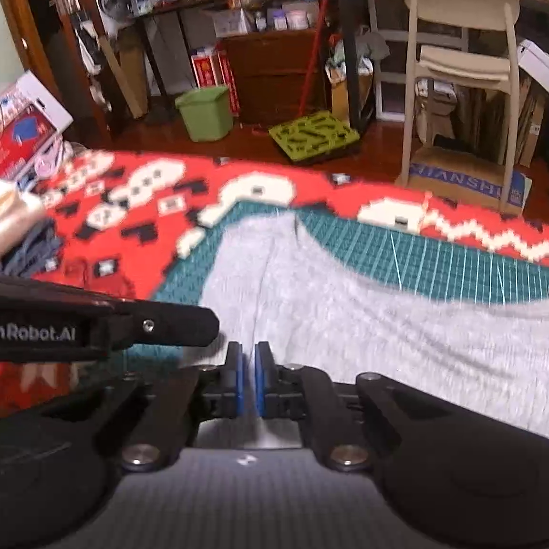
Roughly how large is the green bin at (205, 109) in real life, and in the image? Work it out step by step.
Physical span ≈ 22.7 cm
Edge pixels: (182, 118), (230, 110)
Span in the image = sqrt((230 - 182)^2 + (118 - 110)^2) = 49 px
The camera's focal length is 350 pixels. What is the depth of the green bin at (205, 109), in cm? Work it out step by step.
Distance from the camera = focal length * physical span / span in the image = 350 * 22.7 / 49 = 162.1 cm
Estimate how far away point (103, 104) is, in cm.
167.7
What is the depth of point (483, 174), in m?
1.052
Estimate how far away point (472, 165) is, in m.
1.099
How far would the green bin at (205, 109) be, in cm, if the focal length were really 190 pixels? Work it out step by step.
Distance from the camera = focal length * physical span / span in the image = 190 * 22.7 / 49 = 88.0 cm
